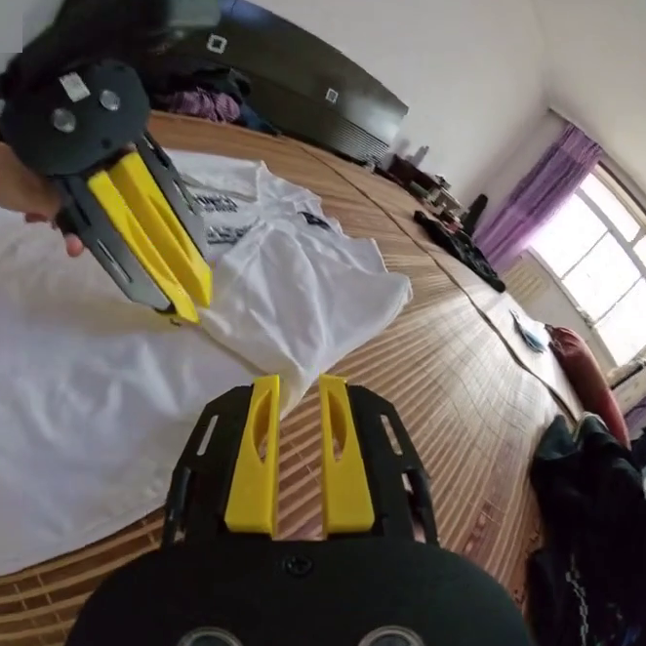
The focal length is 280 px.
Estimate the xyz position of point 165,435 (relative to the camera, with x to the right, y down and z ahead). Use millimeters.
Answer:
(-115, 81, 170)

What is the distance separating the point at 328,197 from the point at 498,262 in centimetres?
423.2

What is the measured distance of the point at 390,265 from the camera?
1.966 feet

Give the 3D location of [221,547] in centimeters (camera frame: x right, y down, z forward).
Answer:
(-2.0, 4.5, 4.2)

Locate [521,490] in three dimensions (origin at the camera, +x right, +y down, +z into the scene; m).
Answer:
(0.308, 0.241, 0.307)

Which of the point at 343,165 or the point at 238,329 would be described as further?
the point at 343,165

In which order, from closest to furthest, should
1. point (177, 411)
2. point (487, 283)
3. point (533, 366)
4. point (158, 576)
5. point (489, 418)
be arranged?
point (158, 576), point (177, 411), point (489, 418), point (533, 366), point (487, 283)

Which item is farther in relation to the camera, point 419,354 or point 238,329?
point 419,354

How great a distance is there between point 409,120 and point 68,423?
294.7cm

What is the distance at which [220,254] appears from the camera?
12.87 inches

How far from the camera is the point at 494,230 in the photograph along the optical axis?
3.851m

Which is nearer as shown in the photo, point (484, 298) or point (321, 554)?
point (321, 554)

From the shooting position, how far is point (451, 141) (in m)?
2.638

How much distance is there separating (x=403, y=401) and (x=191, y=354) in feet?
0.792

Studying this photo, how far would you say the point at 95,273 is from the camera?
21.8cm

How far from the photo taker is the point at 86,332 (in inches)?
7.15

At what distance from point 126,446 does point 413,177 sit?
2806 mm

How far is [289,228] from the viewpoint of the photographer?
1.540 ft

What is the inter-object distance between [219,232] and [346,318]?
212 mm

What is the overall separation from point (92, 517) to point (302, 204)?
2.055 ft

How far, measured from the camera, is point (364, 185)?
114.9cm

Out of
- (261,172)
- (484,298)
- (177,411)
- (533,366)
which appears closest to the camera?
(177,411)

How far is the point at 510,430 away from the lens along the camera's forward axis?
1.344ft
